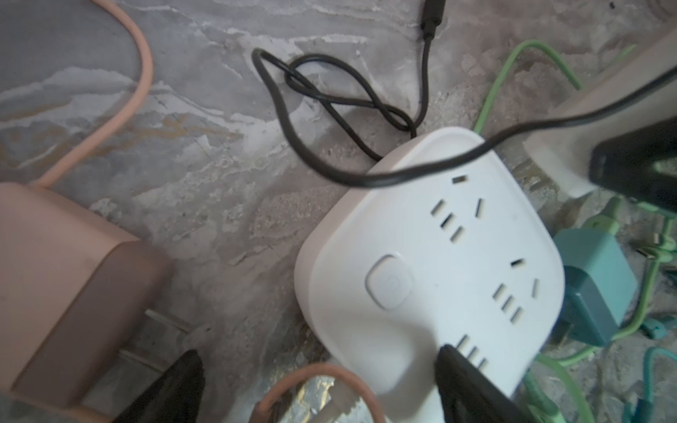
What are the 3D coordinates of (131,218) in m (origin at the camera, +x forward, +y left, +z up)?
(0.091, 0.075, -0.002)

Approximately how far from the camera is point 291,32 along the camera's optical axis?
4.58 inches

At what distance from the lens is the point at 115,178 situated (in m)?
0.090

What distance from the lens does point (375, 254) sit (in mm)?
92

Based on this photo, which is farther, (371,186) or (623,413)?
(623,413)

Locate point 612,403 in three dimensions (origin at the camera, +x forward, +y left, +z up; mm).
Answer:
(189, -178, -117)

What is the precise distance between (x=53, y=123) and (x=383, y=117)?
0.130m

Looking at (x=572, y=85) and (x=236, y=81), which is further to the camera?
(x=572, y=85)

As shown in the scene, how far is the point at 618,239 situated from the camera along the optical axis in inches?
7.88

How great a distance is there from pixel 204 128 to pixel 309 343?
0.308 ft

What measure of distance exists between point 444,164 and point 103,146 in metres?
0.124

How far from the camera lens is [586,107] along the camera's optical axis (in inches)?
4.26

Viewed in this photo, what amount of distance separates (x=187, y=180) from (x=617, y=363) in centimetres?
28.3

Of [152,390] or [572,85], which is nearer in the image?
[152,390]

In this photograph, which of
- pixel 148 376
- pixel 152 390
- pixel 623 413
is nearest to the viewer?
pixel 152 390

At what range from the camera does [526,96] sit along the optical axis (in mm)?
171

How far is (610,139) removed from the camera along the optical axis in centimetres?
10.5

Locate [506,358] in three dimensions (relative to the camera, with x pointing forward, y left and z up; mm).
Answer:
(111, -66, -54)

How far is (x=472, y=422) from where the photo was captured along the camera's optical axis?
7.7 cm

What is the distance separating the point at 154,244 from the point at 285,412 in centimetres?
8.2

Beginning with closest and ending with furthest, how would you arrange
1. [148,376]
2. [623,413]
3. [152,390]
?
1. [152,390]
2. [148,376]
3. [623,413]

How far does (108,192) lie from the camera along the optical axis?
0.089m

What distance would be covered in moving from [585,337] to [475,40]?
16.2cm
